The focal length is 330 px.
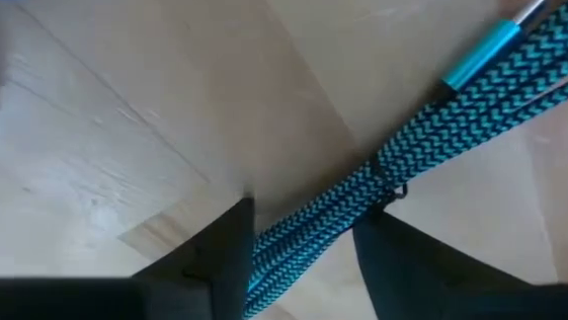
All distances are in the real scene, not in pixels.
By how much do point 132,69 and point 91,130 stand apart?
0.065ft

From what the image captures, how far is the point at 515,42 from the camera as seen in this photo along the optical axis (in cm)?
6.9

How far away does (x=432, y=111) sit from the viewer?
78 millimetres

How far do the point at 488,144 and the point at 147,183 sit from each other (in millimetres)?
91

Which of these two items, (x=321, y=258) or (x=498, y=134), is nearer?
(x=498, y=134)

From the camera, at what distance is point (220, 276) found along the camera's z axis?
0.06 m

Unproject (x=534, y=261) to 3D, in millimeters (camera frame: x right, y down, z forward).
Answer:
(92, 37, 124)

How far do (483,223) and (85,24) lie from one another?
0.12 meters

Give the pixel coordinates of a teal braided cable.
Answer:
[425,125]

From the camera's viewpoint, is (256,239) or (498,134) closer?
(498,134)

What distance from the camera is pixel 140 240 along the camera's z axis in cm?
10.1

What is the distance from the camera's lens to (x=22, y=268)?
10.5 cm

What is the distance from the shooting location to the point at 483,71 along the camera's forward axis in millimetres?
72

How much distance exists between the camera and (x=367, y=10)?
0.217ft

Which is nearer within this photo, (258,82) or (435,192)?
(258,82)

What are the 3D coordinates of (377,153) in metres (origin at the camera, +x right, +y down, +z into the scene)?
(0.024, -0.002, 0.085)

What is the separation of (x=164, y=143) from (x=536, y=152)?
9.9 centimetres

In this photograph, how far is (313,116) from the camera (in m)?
0.08
